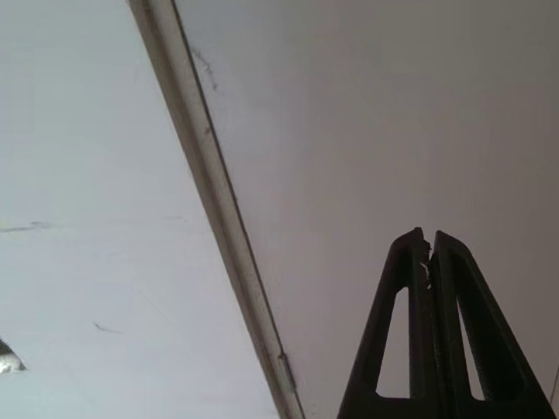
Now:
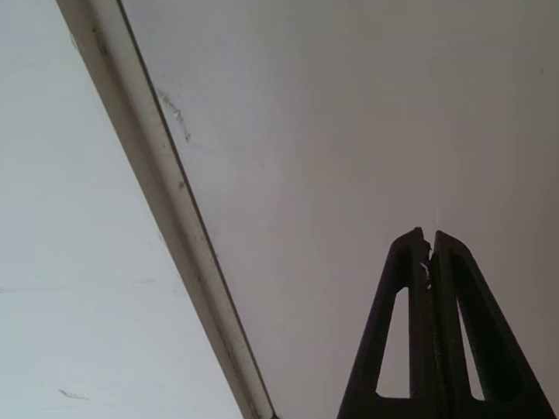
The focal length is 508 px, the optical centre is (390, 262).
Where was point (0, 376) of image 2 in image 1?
[43, 310]
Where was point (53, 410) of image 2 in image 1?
[87, 344]
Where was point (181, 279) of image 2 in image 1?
[205, 214]
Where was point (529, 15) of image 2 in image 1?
out of view
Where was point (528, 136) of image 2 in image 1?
[499, 86]
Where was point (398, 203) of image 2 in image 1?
[390, 147]
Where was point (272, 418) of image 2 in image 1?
[280, 355]
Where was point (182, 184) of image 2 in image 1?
[208, 130]
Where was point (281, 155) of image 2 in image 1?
[292, 103]
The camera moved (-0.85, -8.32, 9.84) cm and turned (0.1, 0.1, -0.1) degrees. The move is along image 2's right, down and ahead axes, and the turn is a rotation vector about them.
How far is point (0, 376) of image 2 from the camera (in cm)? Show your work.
In image 1: (43, 310)
Lens distortion: too large to triangulate
Estimated depth ≈ 69.2 cm
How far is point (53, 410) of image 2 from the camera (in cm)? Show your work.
In image 1: (87, 344)
Lens distortion: too large to triangulate
Estimated depth ≈ 74.5 cm
